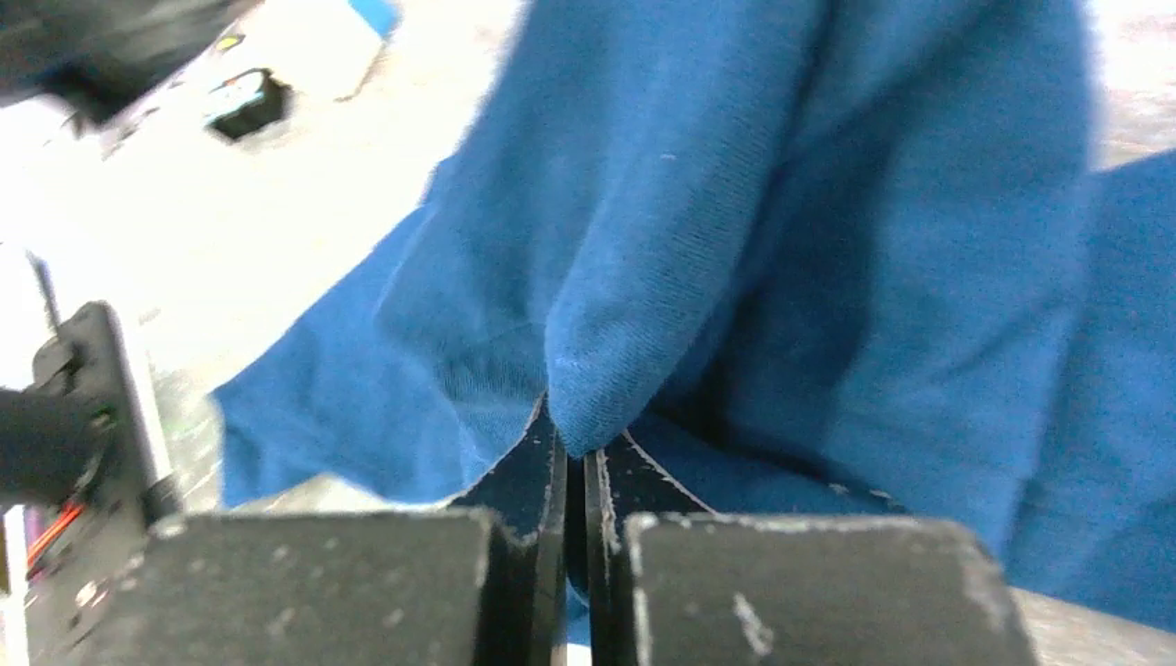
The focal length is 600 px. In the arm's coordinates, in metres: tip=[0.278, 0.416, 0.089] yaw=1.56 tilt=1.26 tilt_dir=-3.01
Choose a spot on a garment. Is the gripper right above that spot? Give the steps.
Garment: at (688, 222)
Spot straight below the gripper: (651, 442)
Offset right in the image ≈ 0.036 m
Offset up in the image ≈ 0.026 m
Image right, in the arm's axes = (cos(yaw), sin(yaw)) = (cos(1.56), sin(1.56)) = (0.011, 1.000)
Image up, in the arm's axes = (-sin(yaw), cos(yaw)) = (-1.000, 0.011)
Move = offset right · image right + offset up · image up = 0.036 · (0.011, 1.000) + 0.026 · (-1.000, 0.011) = (-0.026, 0.036) m
New position = tip + move = (0.278, 0.416) + (-0.026, 0.036) = (0.252, 0.452) m
Length of the move = √((-0.026)² + 0.036²) = 0.044 m
Lined up (within 0.02 m)? 0.044 ≥ 0.02, so no
